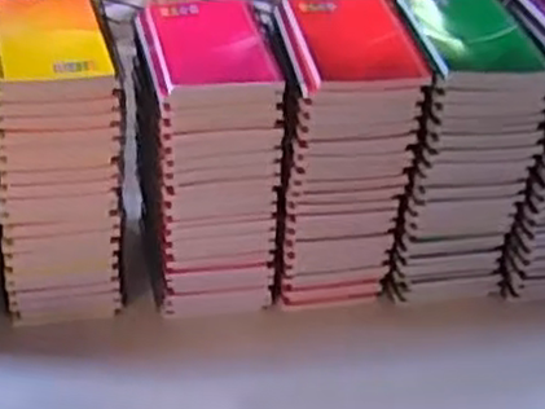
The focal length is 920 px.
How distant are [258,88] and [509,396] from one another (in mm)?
292

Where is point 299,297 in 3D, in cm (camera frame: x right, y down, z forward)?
(2.2, 7.5, 74.8)

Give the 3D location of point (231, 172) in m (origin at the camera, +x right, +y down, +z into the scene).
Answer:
(-0.030, -0.023, 0.673)

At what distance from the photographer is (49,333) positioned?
2.329 ft

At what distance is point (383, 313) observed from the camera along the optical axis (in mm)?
756

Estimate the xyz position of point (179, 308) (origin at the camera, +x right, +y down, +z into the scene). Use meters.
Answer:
(-0.074, 0.083, 0.729)

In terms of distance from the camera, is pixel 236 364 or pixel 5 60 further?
pixel 236 364

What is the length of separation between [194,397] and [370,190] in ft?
0.663

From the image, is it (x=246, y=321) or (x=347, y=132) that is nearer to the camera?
(x=347, y=132)

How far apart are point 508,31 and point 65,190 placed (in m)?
0.354

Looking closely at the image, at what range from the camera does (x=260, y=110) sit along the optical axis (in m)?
0.648

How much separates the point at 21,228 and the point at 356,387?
0.904ft

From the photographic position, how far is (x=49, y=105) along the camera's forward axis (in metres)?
0.618

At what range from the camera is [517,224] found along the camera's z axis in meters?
0.743

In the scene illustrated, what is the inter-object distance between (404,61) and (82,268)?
283 millimetres

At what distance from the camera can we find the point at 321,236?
71.5 centimetres

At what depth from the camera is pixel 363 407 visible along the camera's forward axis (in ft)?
2.208

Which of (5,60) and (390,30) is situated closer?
(5,60)

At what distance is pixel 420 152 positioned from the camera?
2.248 feet

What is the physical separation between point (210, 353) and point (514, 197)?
0.864 feet

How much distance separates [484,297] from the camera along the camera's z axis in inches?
30.60
